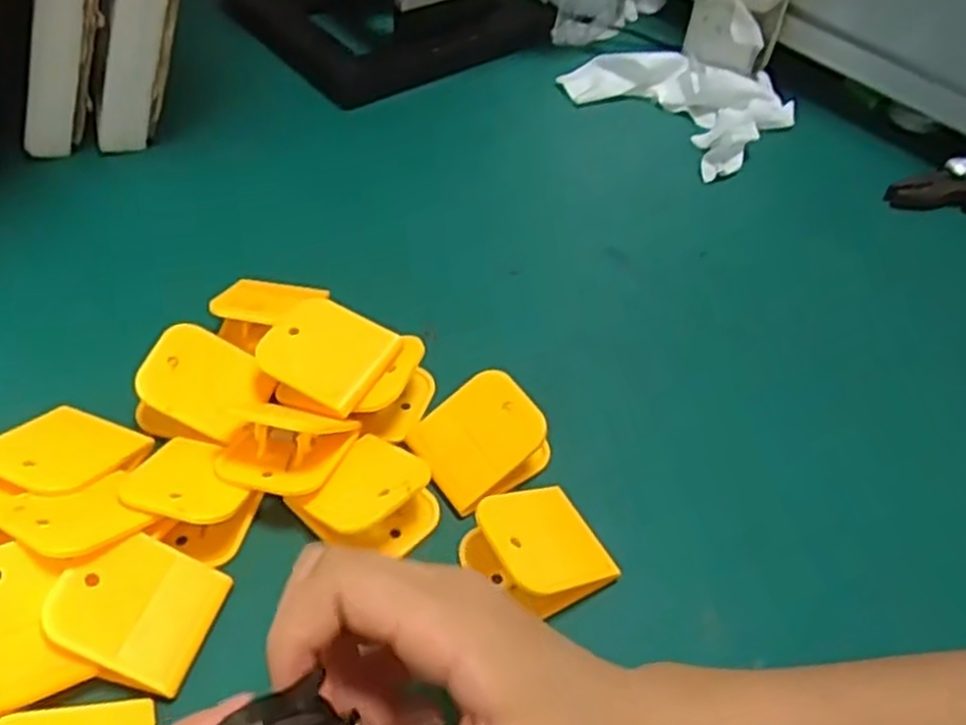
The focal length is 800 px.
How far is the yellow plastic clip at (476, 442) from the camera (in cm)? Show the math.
Edge pixels: (432, 480), (529, 397)
Actual span ≈ 5.7 cm
Span in the image = √((529 − 432)² + (480 − 397)²) = 128 px
Depth = focal length × actual span ÷ span in the image = 800 × 5.7 ÷ 128 = 35.6 cm
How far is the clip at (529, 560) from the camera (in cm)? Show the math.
Edge pixels: (486, 497), (567, 608)
Actual span ≈ 5.5 cm
Span in the image = √((567 − 486)² + (608 − 497)²) = 137 px
Depth = focal length × actual span ÷ span in the image = 800 × 5.5 ÷ 137 = 32.1 cm
